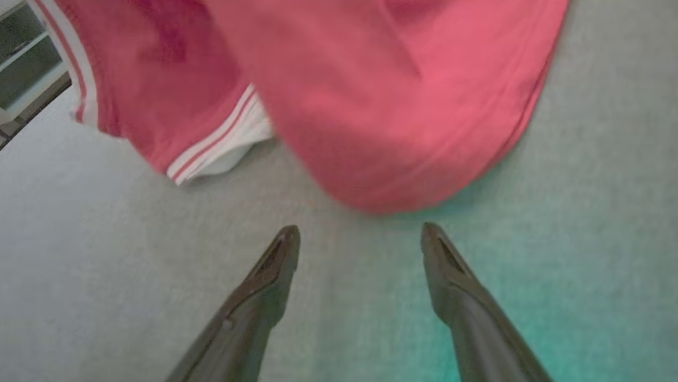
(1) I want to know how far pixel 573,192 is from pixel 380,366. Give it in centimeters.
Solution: Roughly 10.1cm.
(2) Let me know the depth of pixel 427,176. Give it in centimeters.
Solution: I'd estimate 12.3cm.
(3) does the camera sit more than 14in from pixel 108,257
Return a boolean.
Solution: false
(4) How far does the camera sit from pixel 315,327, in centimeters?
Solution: Pixel 315,327 sits about 12.3cm away.
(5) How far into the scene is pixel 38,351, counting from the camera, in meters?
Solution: I'd estimate 0.179m.
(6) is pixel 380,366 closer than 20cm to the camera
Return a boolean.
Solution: true
